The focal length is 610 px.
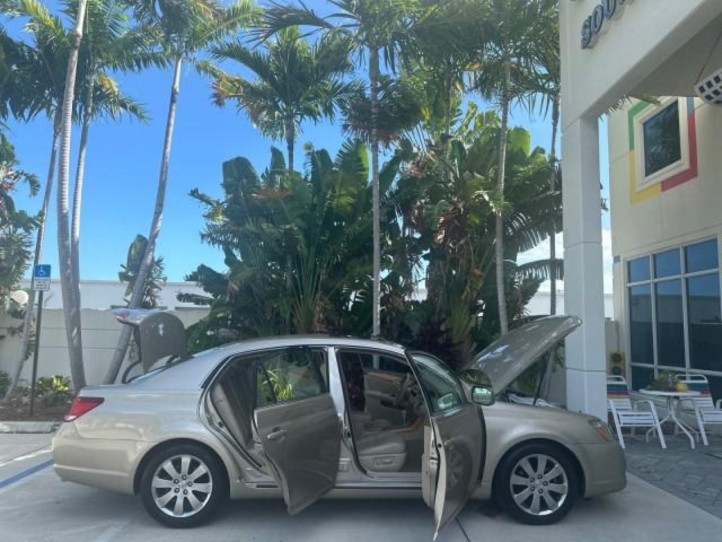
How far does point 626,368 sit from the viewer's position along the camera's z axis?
12344mm

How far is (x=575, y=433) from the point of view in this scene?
16.6ft

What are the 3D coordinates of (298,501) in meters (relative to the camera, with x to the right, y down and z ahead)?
(-0.45, 1.65, 4.40)

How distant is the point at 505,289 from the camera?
11.1 meters

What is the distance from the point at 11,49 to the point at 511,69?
9066mm

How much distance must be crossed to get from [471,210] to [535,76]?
92.2 inches

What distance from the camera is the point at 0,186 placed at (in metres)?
12.8

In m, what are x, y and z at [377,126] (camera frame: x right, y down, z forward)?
(0.25, -2.25, 9.57)

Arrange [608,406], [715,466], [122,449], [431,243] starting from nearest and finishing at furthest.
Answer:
[122,449] < [715,466] < [608,406] < [431,243]

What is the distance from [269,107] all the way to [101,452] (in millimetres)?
8872

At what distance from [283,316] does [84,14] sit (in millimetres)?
6376

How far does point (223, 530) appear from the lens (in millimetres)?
4820

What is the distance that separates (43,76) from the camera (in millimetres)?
11719

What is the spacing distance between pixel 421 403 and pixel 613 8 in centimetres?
495

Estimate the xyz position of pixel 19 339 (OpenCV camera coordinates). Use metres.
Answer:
(-6.95, 1.38, 12.52)

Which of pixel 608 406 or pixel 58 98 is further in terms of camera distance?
pixel 58 98

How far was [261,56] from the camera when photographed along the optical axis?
11898mm

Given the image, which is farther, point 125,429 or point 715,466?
point 715,466

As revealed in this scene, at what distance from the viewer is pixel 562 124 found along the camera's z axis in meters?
8.39

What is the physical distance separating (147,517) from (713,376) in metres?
8.81

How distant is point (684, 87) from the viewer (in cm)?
892

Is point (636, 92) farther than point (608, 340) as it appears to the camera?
No

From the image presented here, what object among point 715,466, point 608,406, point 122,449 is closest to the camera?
point 122,449
